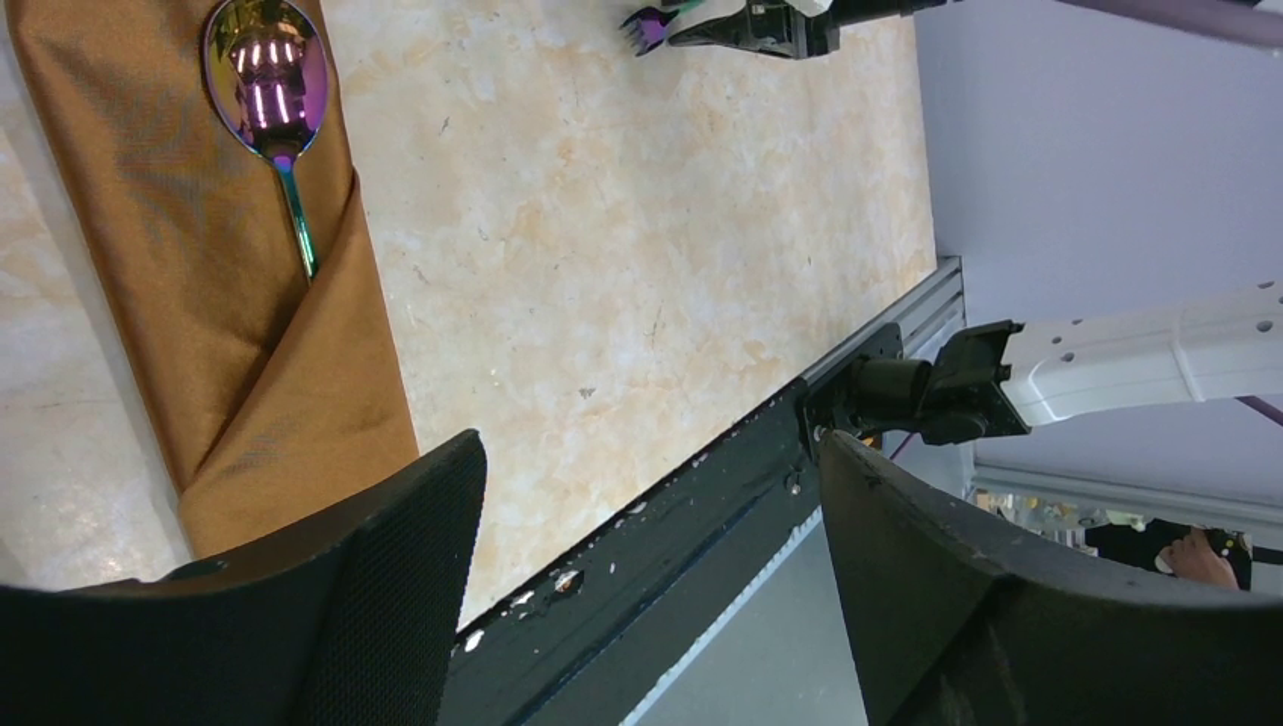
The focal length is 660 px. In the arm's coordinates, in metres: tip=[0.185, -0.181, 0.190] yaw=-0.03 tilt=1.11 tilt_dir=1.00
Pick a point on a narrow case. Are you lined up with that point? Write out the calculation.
Narrow case: at (182, 288)
Where the gripper would land if lowered vertically: (357, 411)
Error right in the image: about -0.060 m
Error up in the image: about 0.044 m
Image right, in the arm's axes = (cos(yaw), sin(yaw)) = (cos(-0.03), sin(-0.03)) = (1.000, -0.030)
Image up, in the arm's axes = (-sin(yaw), cos(yaw)) = (0.030, 1.000)
Move = error right * image right + error up * image up = -0.060 * (1.000, -0.030) + 0.044 * (0.030, 1.000) = (-0.059, 0.046) m
New position = tip + move = (0.185, -0.181) + (-0.059, 0.046) = (0.126, -0.135) m
Distance to move = sqrt((-0.059)^2 + 0.046^2) = 0.075 m
Lined up (within 0.02 m)? 0.075 >= 0.02, so no
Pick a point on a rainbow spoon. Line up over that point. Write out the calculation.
Rainbow spoon: at (270, 88)
Where the gripper would land if lowered vertically: (357, 411)
Error right in the image: about -0.037 m
Error up in the image: about 0.115 m
Image right, in the arm's axes = (cos(yaw), sin(yaw)) = (cos(-0.03), sin(-0.03)) = (1.000, -0.030)
Image up, in the arm's axes = (-sin(yaw), cos(yaw)) = (0.030, 1.000)
Move = error right * image right + error up * image up = -0.037 * (1.000, -0.030) + 0.115 * (0.030, 1.000) = (-0.034, 0.116) m
New position = tip + move = (0.185, -0.181) + (-0.034, 0.116) = (0.151, -0.065) m
Distance to move = sqrt((-0.034)^2 + 0.116^2) = 0.121 m
Lined up before the move (within 0.02 m)? 0.121 >= 0.02, so no
